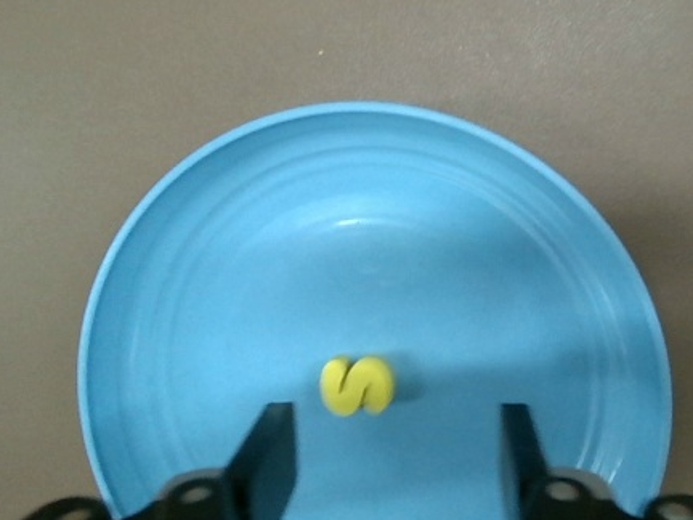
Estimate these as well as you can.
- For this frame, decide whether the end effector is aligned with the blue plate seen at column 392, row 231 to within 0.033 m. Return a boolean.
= False
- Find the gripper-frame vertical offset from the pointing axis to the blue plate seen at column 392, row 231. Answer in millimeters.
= up by 46
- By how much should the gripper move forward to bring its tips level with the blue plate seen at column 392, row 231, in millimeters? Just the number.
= 58
